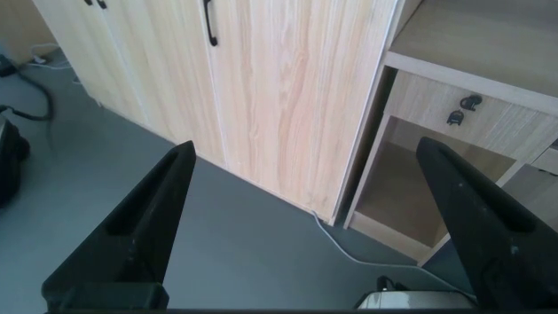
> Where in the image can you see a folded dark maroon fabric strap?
Can't see any folded dark maroon fabric strap.
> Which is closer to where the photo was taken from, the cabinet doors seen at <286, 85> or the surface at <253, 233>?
The cabinet doors seen at <286, 85>.
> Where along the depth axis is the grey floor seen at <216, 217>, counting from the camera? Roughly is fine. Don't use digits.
One hundred fourteen centimetres.
